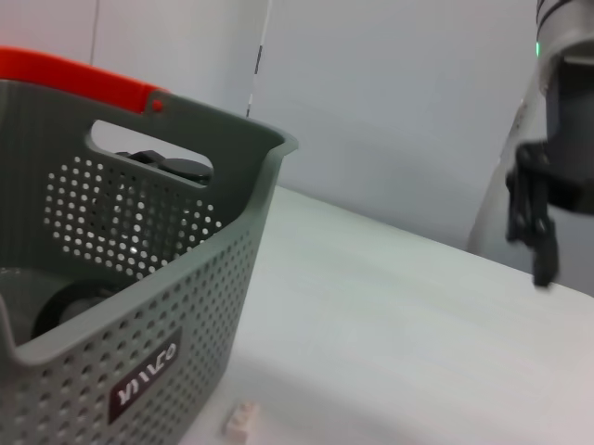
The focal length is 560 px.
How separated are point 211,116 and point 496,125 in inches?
20.91

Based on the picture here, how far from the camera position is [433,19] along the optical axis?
790mm

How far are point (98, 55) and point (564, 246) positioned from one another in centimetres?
70.0

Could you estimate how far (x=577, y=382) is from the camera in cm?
55.7

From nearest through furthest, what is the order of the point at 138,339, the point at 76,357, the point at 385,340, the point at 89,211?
the point at 76,357
the point at 138,339
the point at 89,211
the point at 385,340

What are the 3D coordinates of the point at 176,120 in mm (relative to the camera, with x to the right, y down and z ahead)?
(-85, -80, 426)

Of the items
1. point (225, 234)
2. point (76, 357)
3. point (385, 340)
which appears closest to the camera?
point (76, 357)

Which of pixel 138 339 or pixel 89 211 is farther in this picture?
pixel 89 211

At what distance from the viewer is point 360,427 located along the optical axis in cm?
42.3

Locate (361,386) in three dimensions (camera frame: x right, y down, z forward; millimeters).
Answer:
(59, 133, 470)

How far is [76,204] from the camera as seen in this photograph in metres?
0.470

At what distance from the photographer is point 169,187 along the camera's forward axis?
0.443 meters

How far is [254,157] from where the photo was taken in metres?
0.408

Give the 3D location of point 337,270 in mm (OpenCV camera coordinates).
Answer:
(55, 52, 665)

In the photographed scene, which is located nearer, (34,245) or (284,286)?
(34,245)

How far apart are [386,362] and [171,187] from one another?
247 mm

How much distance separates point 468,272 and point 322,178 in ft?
0.889

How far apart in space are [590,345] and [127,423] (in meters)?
0.561

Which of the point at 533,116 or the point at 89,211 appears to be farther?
the point at 533,116

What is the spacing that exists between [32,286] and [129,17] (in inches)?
11.06

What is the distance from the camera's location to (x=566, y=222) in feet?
2.776

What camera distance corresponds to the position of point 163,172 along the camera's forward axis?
0.444 metres

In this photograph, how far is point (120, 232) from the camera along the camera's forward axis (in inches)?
18.36
